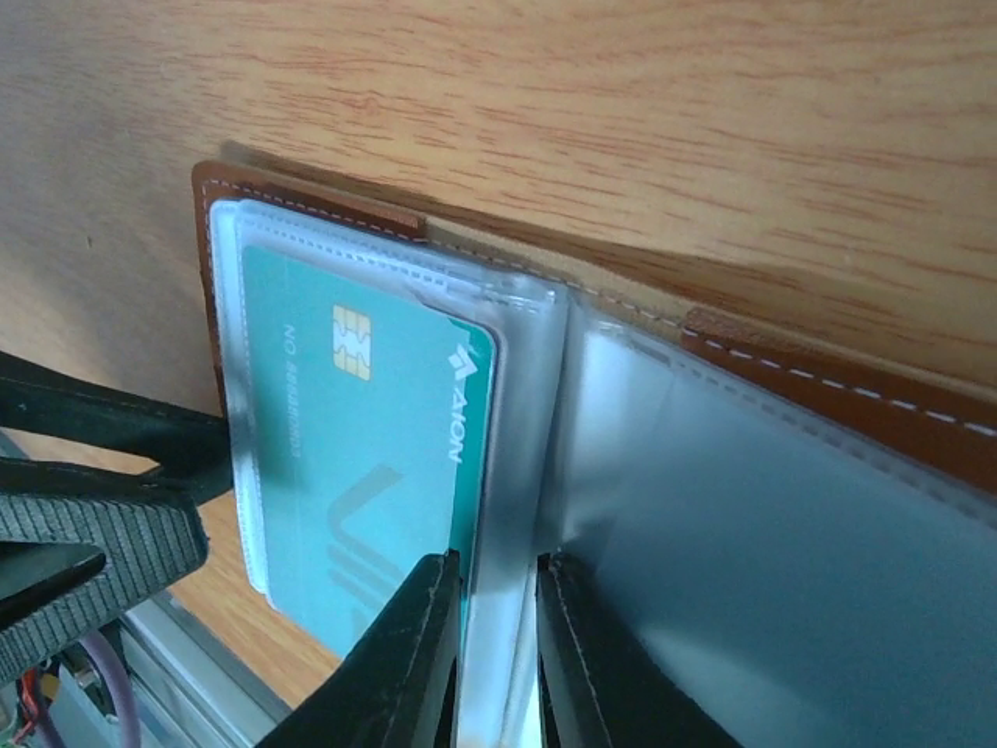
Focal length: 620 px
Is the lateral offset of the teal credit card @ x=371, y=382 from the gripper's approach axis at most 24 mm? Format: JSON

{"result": false}

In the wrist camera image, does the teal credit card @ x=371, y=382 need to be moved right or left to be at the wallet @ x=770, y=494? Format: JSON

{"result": "right"}

